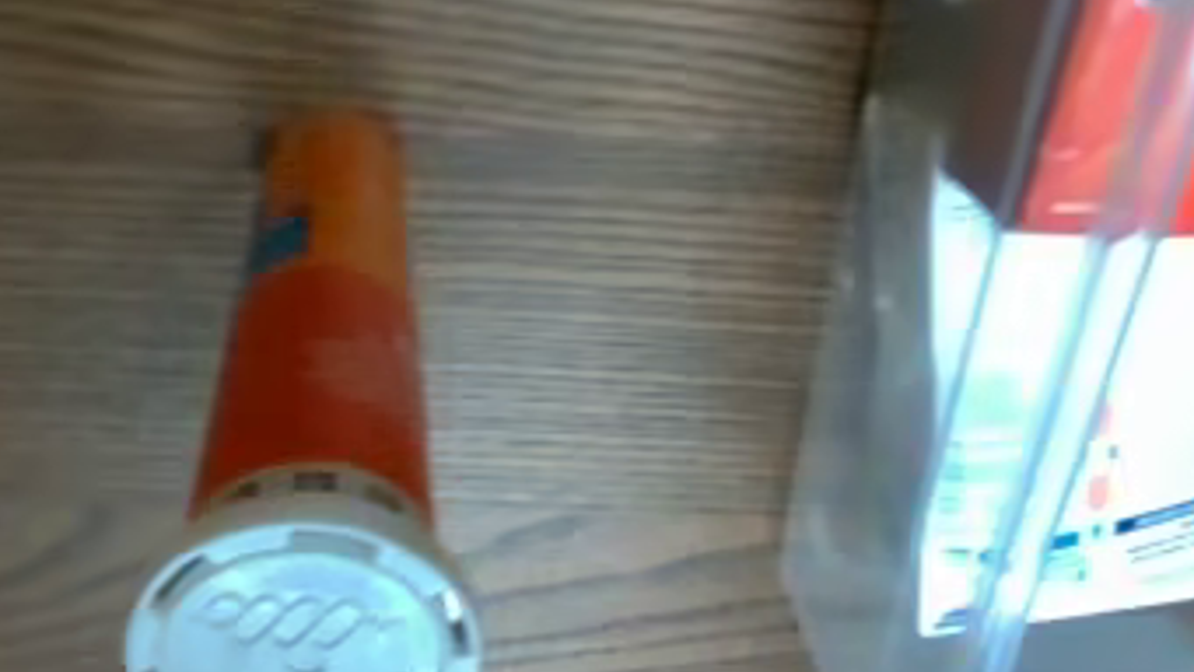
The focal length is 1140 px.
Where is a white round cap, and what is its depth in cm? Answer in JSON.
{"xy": [302, 628], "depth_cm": 10.6}
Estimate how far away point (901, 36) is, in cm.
20.6
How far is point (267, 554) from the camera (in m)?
0.101
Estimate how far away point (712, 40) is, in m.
0.216
